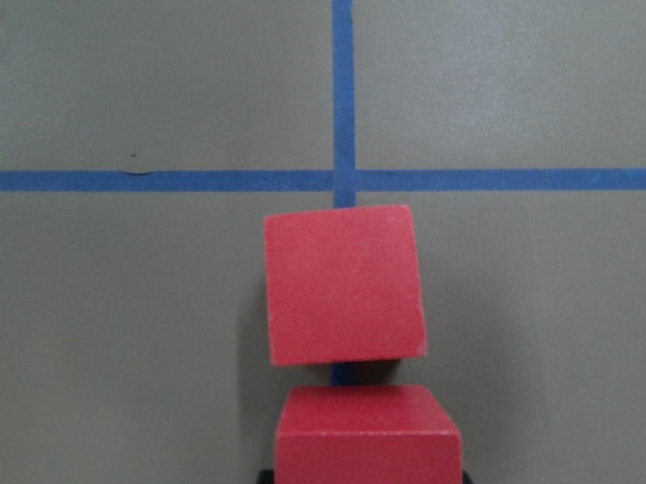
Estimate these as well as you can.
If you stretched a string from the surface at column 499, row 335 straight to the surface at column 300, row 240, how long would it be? 98 millimeters
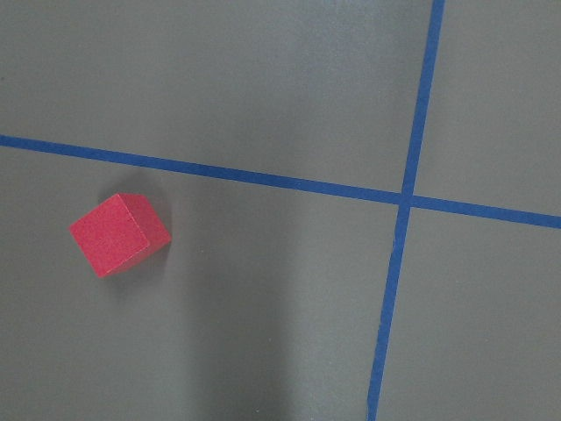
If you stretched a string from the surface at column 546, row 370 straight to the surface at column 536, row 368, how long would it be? 8 millimeters
